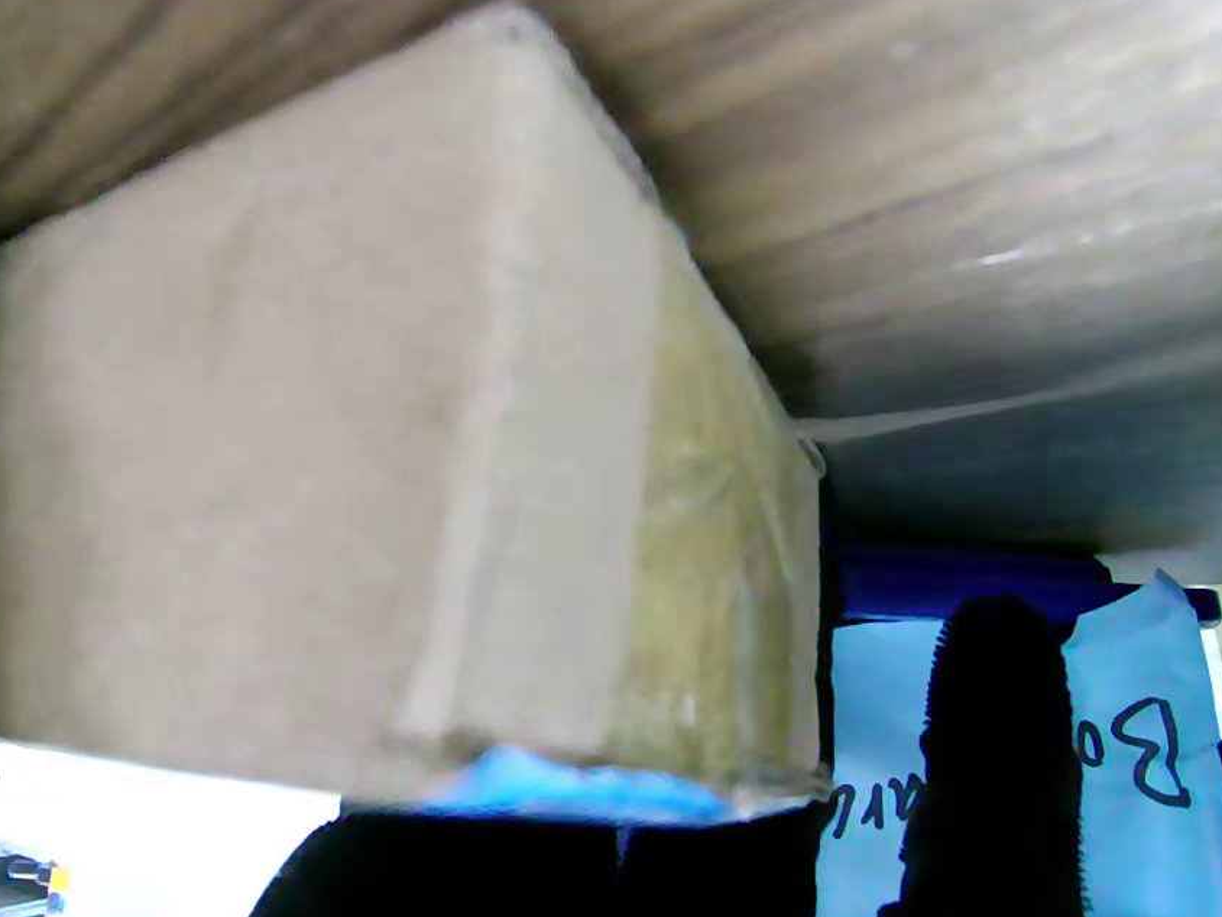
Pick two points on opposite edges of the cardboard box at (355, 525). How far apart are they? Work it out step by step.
Physical size ≈ 4.3 cm
Edge pixels: (348, 796), (369, 64)
Size in the image = √((369 − 348)² + (796 − 64)²) = 732 px
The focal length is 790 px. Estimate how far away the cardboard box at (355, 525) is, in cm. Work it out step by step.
Depth = focal length × physical size / size in the image = 790 × 4.3 / 732 = 4.6 cm
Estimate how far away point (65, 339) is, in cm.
6.2
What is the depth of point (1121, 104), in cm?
5.2
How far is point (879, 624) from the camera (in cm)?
20.2
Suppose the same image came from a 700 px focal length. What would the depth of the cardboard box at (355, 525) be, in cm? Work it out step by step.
Depth = focal length × physical size / size in the image = 700 × 4.3 / 732 = 4.1 cm
